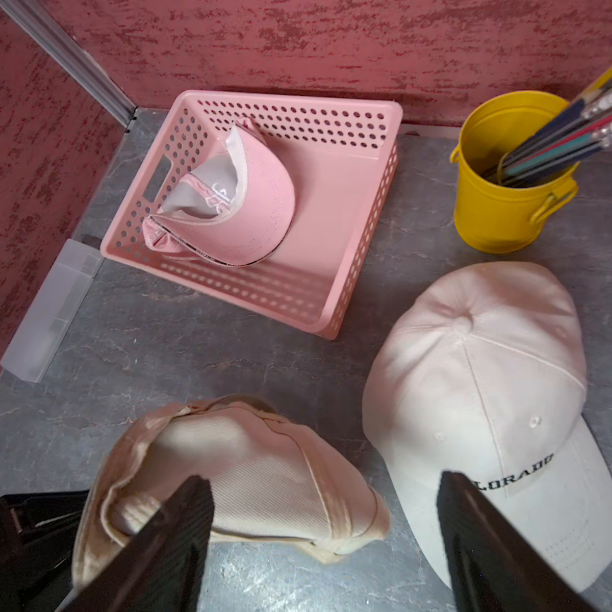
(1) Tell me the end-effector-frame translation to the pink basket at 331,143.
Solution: right: 1.2 cm; up: 5.6 cm; forward: 43.9 cm
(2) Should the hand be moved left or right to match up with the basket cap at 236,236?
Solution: left
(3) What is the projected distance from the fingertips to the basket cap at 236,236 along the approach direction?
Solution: roughly 38.0 cm
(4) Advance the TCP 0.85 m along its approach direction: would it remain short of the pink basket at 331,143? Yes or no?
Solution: no
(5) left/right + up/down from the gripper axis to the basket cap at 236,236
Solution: left: 11.5 cm; down: 4.7 cm
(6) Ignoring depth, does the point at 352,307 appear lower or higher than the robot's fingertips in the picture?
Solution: higher
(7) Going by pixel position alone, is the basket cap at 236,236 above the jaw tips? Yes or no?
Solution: yes
